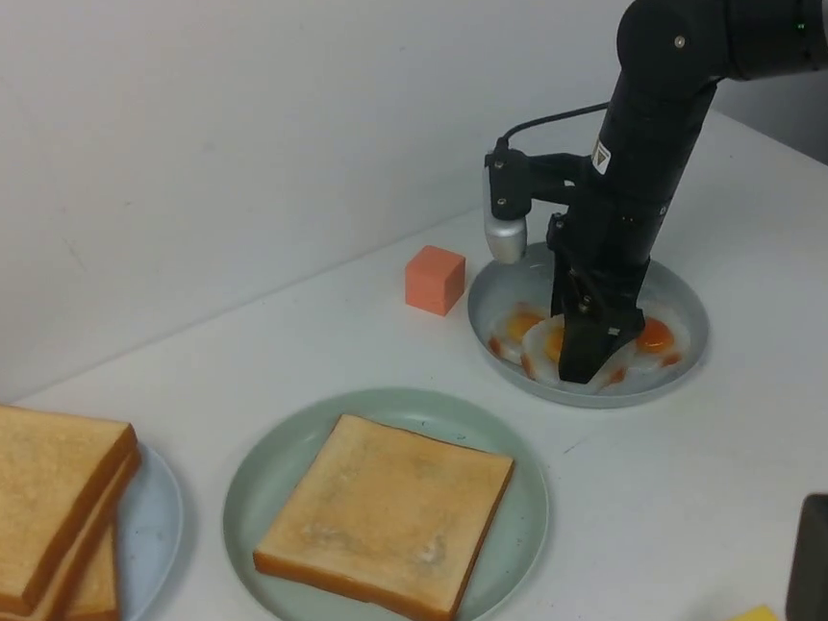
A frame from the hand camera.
Would a ruler show the toast seen at 380,528 as wider than 20 centimetres? (yes/no)
Answer: no
Please report the distance between the lens and the toast seen at 380,528. Use a full sentence.
Answer: The estimated depth of the toast seen at 380,528 from the camera is 49.7 centimetres.
Who is nearer to the camera, the pale blue plate seen at 153,510 or the egg seen at 525,316? Use a full sentence.
Answer: Of the pale blue plate seen at 153,510 and the egg seen at 525,316, the one in front from the camera's view is the pale blue plate.
